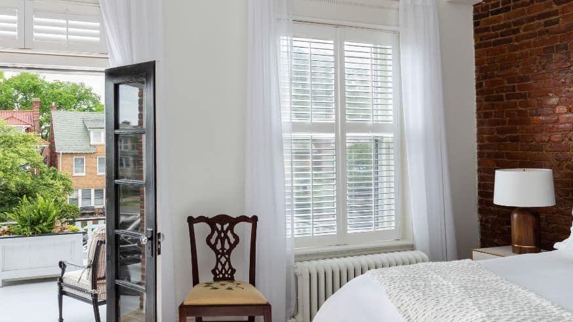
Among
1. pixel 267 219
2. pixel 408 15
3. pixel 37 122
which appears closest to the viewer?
pixel 267 219

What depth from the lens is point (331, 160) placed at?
466 centimetres

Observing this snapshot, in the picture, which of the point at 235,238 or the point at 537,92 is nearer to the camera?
the point at 235,238

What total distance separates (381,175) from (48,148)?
799 centimetres

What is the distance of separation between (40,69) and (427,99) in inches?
125

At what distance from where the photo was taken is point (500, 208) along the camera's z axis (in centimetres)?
516

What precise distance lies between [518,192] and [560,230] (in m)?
0.67

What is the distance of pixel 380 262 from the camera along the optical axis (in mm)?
4542

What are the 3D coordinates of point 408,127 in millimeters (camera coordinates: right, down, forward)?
(1030, -274, 4916)

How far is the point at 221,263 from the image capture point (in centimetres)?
391

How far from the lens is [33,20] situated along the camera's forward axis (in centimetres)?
356

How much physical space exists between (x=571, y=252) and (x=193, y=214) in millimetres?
2507

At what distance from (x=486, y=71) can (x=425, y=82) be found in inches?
28.9

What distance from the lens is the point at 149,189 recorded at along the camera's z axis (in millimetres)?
3408

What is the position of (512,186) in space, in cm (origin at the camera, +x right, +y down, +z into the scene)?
(168, 20, 434)

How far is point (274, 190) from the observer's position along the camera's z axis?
4186 mm

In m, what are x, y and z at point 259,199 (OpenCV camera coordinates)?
(-0.21, 0.30, 4.13)

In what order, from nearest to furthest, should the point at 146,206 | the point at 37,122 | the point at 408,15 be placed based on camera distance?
the point at 146,206 → the point at 408,15 → the point at 37,122

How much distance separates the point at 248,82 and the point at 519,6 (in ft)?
8.26

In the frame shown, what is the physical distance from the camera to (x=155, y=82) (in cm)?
342

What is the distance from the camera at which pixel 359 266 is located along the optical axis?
4480mm

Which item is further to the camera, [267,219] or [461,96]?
[461,96]

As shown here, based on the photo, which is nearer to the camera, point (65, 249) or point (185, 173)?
point (185, 173)
